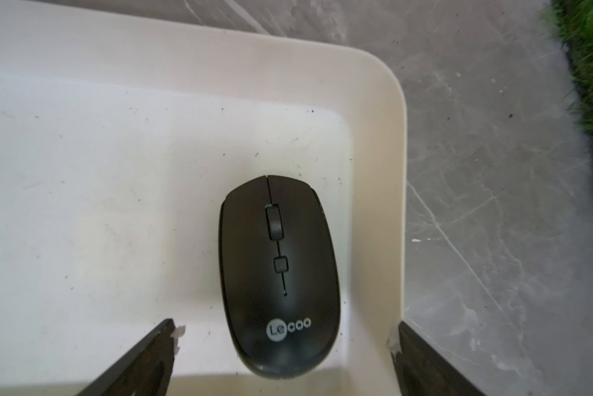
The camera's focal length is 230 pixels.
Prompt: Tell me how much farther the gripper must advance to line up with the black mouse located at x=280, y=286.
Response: It's 1.4 cm.

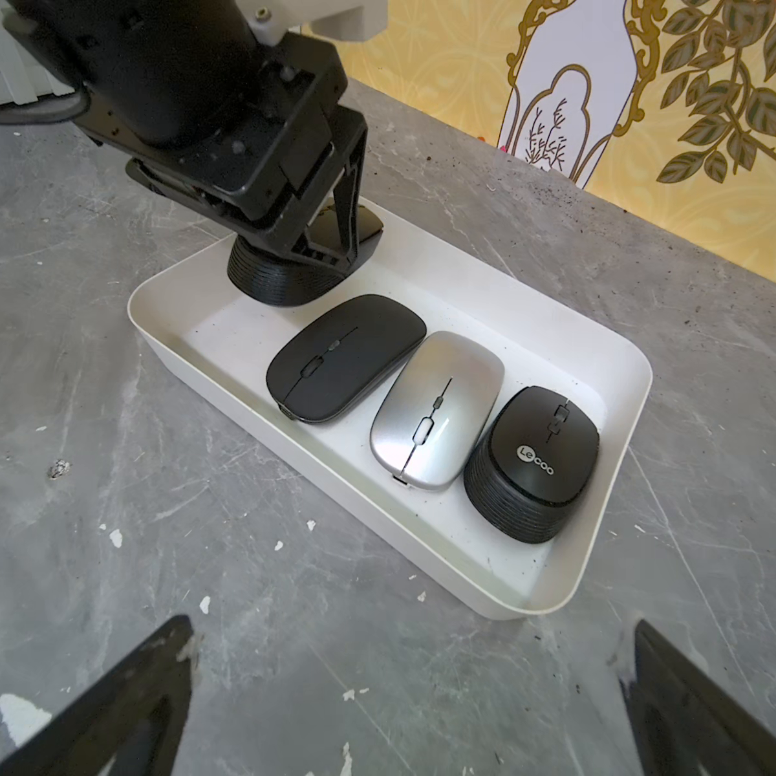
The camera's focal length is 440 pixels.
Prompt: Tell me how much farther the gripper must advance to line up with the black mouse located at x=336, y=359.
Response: It's 18.6 cm.

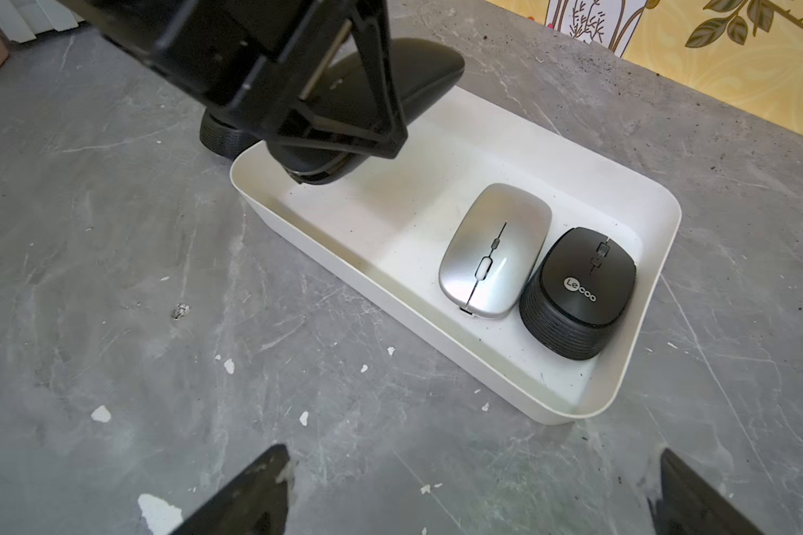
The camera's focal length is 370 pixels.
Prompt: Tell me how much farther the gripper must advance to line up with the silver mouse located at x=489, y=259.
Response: It's 15.4 cm.

